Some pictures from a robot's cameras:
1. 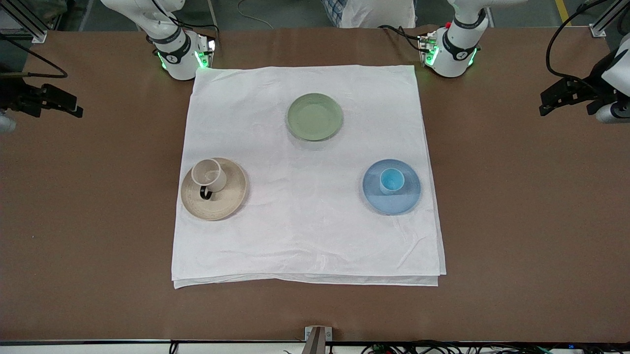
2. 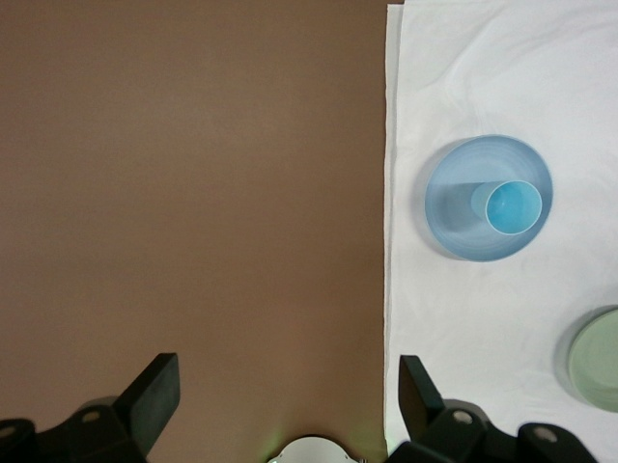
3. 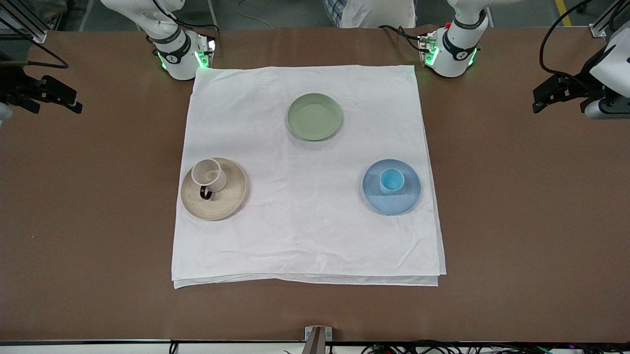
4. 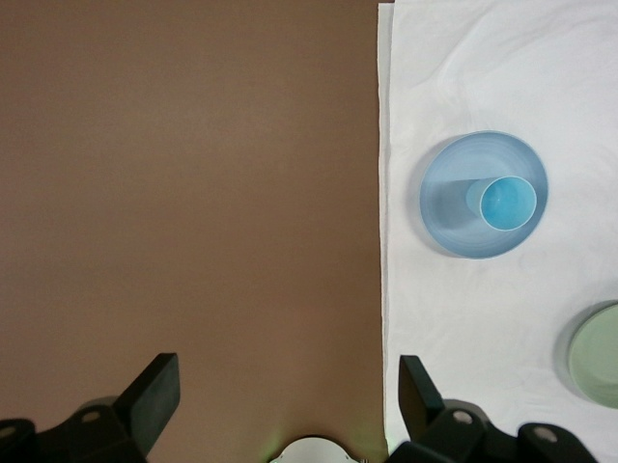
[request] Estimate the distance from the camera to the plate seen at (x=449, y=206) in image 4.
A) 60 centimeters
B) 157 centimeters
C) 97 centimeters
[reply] A
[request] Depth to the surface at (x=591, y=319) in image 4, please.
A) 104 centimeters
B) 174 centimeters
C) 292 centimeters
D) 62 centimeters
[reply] D
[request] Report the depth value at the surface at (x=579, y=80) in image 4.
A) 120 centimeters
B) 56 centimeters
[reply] B
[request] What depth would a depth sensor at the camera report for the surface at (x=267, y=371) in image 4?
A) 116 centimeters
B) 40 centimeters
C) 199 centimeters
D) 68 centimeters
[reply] D
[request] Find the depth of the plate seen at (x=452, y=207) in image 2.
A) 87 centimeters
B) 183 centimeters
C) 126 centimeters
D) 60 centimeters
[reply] D
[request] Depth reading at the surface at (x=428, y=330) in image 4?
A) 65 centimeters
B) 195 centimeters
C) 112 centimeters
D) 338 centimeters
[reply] A
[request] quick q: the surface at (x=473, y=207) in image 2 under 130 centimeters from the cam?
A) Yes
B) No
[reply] A
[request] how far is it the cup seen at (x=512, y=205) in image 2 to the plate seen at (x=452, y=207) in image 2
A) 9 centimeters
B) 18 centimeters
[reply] A
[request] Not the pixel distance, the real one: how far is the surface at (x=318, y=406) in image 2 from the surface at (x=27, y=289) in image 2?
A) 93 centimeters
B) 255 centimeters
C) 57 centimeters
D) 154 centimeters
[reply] C
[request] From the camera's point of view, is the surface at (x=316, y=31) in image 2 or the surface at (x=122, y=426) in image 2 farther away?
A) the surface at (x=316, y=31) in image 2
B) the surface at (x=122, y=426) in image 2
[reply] A
